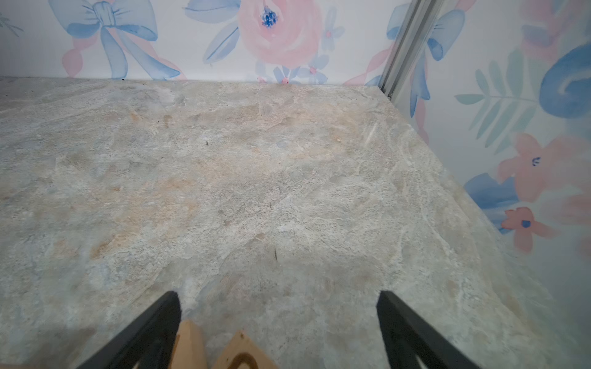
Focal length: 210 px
To line the gripper up with the brown-lettered block near (243, 355), it should move 22 mm to the left and 41 mm down.
